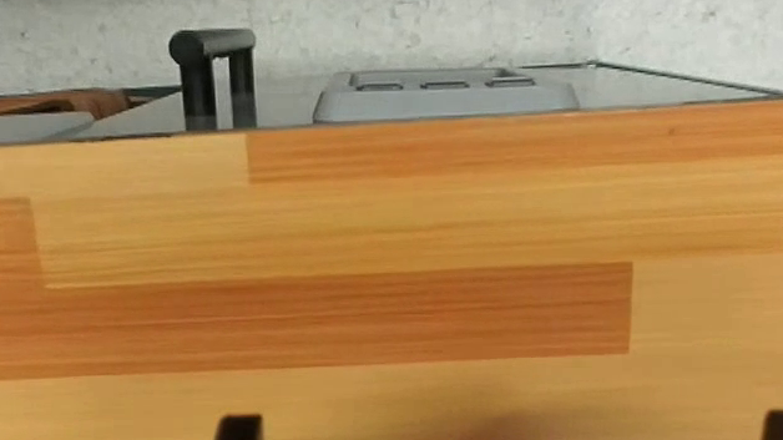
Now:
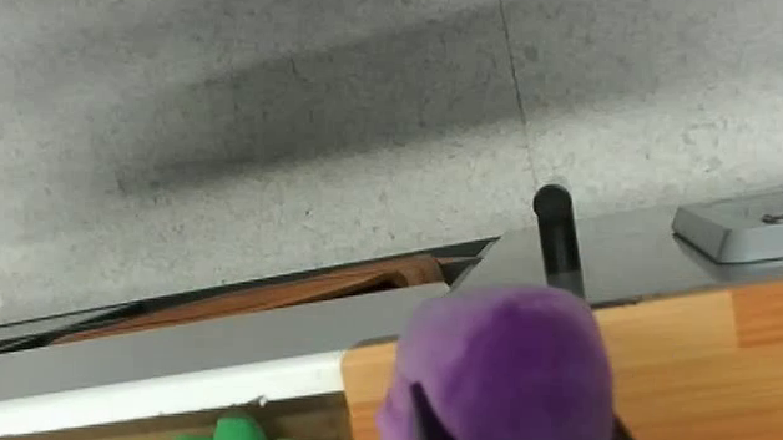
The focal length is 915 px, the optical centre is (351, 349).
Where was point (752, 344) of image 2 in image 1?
[259, 181]
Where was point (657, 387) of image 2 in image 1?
[184, 210]
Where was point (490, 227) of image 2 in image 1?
hidden
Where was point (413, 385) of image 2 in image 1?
moved
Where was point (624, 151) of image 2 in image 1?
[336, 16]
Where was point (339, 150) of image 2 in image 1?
out of view
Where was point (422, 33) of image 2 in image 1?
out of view
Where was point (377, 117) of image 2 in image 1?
out of view
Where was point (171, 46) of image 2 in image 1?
out of view
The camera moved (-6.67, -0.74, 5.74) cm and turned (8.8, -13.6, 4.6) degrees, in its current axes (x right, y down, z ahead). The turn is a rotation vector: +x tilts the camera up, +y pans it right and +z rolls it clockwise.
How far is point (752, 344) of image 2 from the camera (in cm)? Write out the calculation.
Match in image 1: (259, 181)
Lens distortion: small
Corrected for the turn = (259, 181) rotated by (-8.8, 13.6, -4.6) degrees = (470, 323)
Parallax in x = 470 - 752 = -282 px
Pixels from centre = 470 - 351 = 119 px
Depth = (focal length * move right - pixels from centre * move ahead) / parallax = (915 * (-6.67) - 119 * 5.74) / (-282) = (-6103.05 - 683.06) / (-282) = -6786.11 / (-282) = 24.1 cm
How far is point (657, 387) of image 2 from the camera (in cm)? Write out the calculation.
Match in image 1: (184, 210)
Lens distortion: small
Corrected for the turn = (184, 210) rotated by (-8.8, 13.6, -4.6) degrees = (399, 358)
Parallax in x = 399 - 657 = -258 px
Pixels from centre = 399 - 351 = 48 px
Depth = (focal length * move right - pixels from centre * move ahead) / parallax = (915 * (-6.67) - 48 * 5.74) / (-258) = (-6103.05 - 275.52) / (-258) = -6378.57 / (-258) = 24.7 cm
